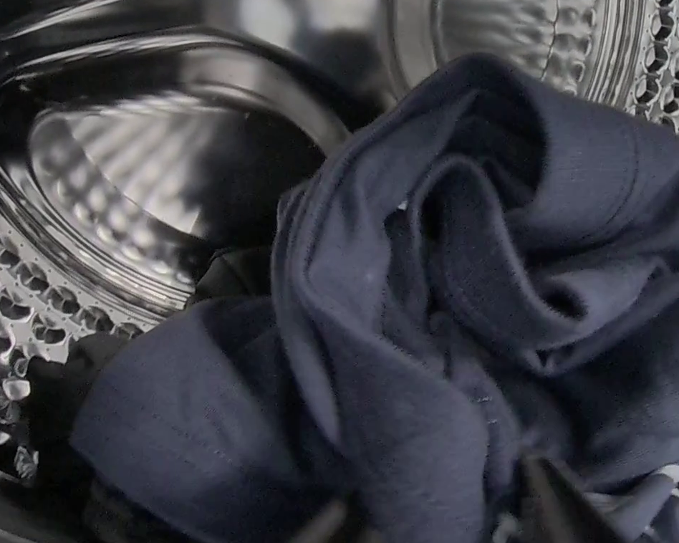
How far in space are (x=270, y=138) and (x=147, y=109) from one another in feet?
0.260

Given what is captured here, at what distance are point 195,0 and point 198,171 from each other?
10.5cm

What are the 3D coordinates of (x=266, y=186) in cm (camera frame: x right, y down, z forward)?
(-5.0, -5.5, 24.8)

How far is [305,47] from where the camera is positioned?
18.9 cm

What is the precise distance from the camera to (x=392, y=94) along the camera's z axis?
8.11 inches

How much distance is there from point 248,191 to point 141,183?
0.078 meters

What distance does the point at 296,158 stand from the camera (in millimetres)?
233

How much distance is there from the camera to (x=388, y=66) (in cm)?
19.5

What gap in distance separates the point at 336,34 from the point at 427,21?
5.2cm

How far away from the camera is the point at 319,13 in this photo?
17.7cm

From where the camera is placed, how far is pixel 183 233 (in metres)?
0.277

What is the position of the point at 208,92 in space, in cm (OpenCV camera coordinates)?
(-8.1, -10.1, 20.8)

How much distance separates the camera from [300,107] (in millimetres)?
210

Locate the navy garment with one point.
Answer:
[513, 282]

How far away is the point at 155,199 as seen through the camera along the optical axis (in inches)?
10.20
